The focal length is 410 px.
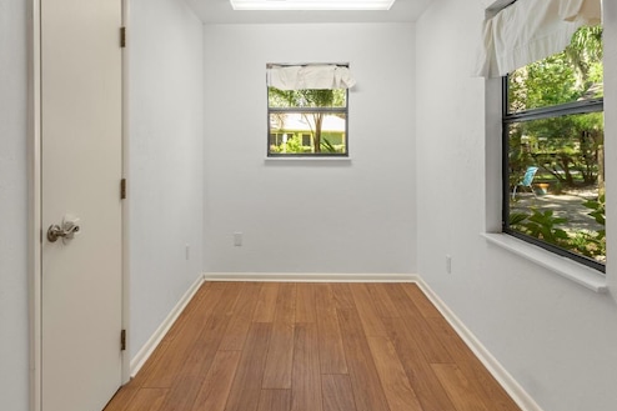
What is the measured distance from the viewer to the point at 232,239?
14.1 ft

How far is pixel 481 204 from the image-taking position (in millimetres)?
2673

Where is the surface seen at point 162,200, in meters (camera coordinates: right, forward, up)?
(-1.05, 2.98, 0.04)

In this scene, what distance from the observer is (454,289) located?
3204mm

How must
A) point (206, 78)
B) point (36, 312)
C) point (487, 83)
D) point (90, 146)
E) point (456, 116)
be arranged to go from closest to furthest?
point (36, 312), point (90, 146), point (487, 83), point (456, 116), point (206, 78)

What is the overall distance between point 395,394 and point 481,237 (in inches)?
44.5

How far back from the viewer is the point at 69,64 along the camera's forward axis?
5.73ft

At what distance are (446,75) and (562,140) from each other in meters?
1.48

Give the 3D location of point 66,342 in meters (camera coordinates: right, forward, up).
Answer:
(-1.03, 1.75, -0.58)

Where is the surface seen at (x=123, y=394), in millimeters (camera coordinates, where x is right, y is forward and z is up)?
(-989, 2197, -1004)

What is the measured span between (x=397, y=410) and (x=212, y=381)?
3.34 ft

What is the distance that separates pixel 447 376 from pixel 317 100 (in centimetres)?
292

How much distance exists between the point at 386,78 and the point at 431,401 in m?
3.10

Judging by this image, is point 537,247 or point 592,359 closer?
point 592,359

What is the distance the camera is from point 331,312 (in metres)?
3.41

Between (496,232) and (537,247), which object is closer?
(537,247)

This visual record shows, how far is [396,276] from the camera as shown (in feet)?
14.0

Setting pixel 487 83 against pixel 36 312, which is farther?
pixel 487 83

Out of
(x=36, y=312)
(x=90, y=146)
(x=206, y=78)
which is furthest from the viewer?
(x=206, y=78)

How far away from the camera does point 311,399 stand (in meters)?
2.15

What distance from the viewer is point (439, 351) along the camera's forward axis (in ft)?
8.89

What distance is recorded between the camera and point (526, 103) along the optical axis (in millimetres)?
2353

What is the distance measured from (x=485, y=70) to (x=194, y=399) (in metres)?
2.48
